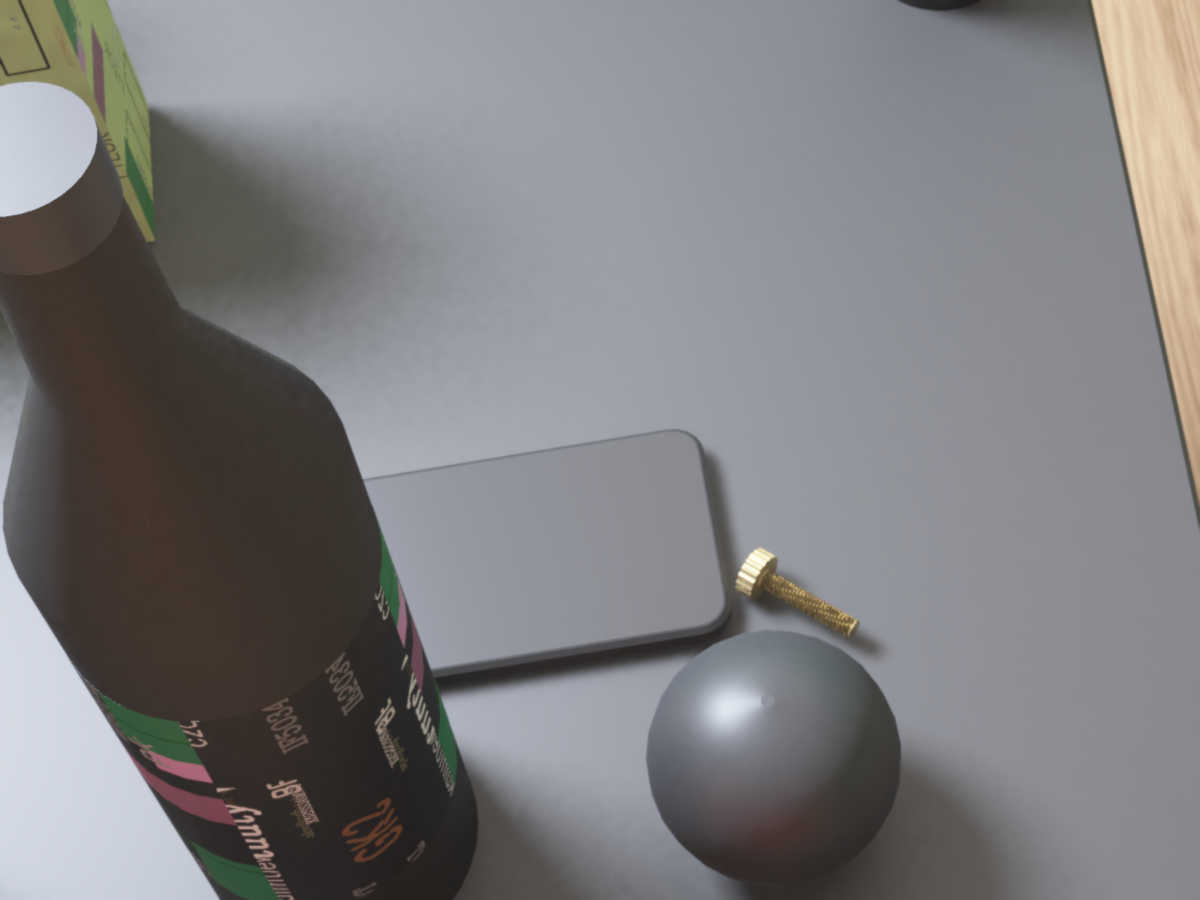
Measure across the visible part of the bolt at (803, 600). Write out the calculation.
Real size ≈ 3.7 cm
Opposite edges: (743, 566), (856, 630)
Size in pixels = √((856 - 743)² + (630 - 566)²) = 130 px
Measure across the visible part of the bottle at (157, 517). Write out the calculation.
Real size ≈ 7.4 cm
Opposite edges: (15, 569), (351, 447)
Size in pixels = √((351 - 15)² + (569 - 447)²) = 357 px
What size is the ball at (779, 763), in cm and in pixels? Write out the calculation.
Real size ≈ 6.5 cm
Opposite edges: (683, 667), (864, 848)
Size in pixels = √((864 - 683)² + (848 - 667)²) = 256 px
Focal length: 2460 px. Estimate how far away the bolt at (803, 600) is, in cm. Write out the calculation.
Depth = focal length × real size / size in pixels = 2460 × 3.7 / 130 = 70.0 cm
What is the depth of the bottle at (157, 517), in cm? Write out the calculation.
Depth = focal length × real size / size in pixels = 2460 × 7.4 / 357 = 51.0 cm
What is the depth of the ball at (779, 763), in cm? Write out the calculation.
Depth = focal length × real size / size in pixels = 2460 × 6.5 / 256 = 62.5 cm
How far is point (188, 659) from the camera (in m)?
0.512
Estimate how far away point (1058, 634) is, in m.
0.692
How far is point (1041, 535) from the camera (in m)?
0.709
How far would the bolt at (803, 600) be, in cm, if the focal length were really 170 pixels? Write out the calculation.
Depth = focal length × real size / size in pixels = 170 × 3.7 / 130 = 4.8 cm
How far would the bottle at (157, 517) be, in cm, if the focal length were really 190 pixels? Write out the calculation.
Depth = focal length × real size / size in pixels = 190 × 7.4 / 357 = 3.9 cm
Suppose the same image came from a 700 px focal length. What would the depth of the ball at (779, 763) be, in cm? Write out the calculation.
Depth = focal length × real size / size in pixels = 700 × 6.5 / 256 = 17.8 cm
